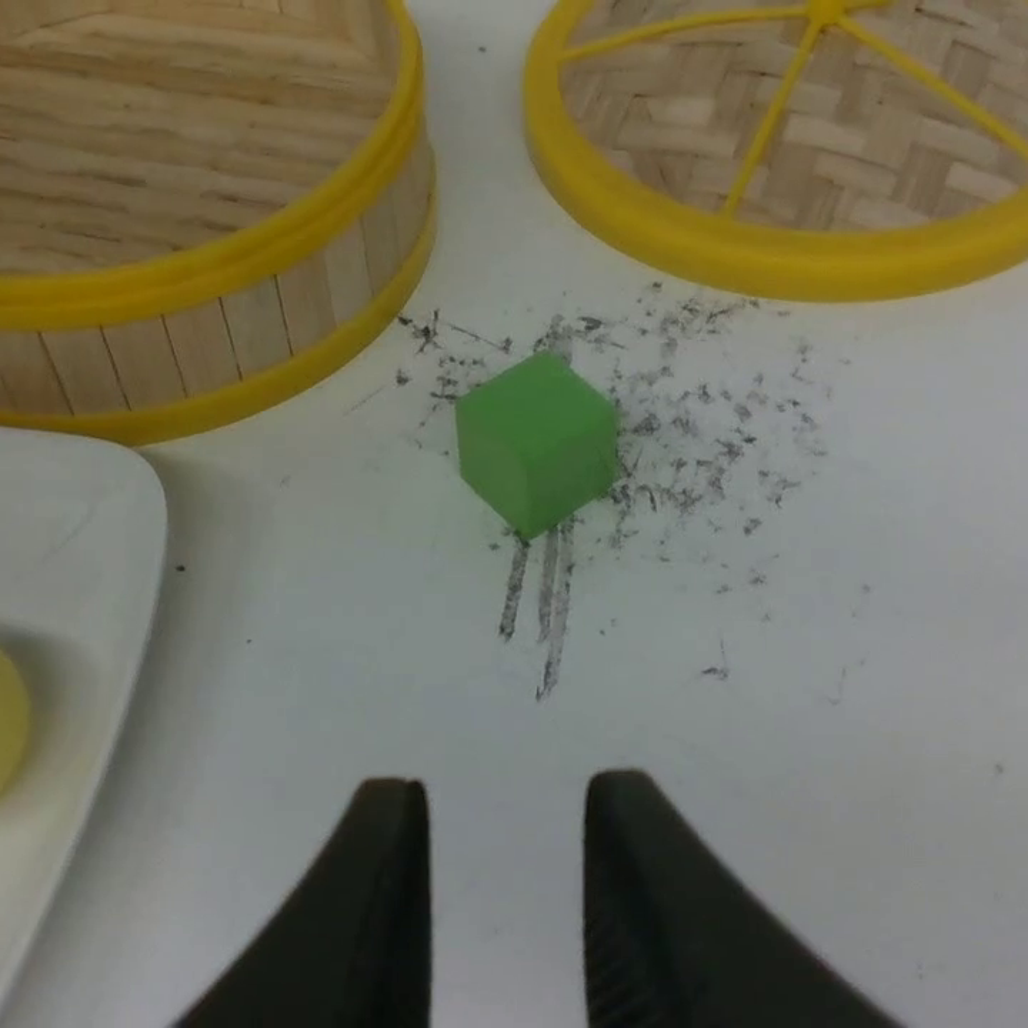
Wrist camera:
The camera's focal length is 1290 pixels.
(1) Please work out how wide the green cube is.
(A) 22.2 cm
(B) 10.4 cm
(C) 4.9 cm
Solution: C
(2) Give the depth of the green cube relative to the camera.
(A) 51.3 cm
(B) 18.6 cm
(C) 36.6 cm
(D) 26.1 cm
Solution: C
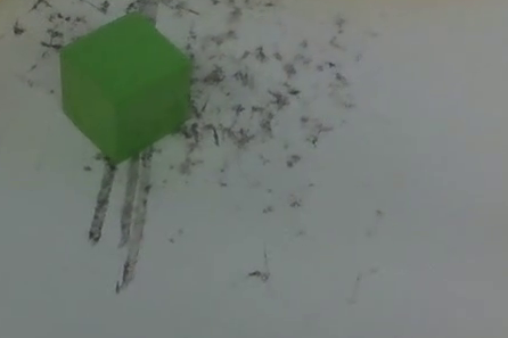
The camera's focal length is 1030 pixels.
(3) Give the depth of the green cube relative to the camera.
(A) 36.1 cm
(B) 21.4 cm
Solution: A
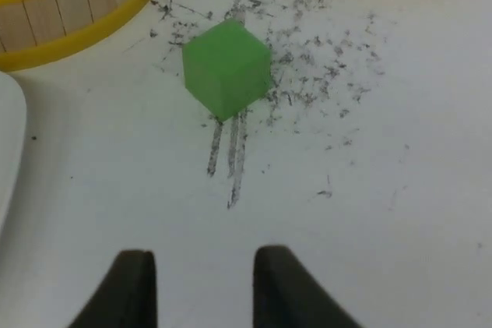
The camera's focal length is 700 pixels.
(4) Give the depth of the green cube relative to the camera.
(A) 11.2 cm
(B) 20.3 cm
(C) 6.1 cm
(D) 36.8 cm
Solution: D
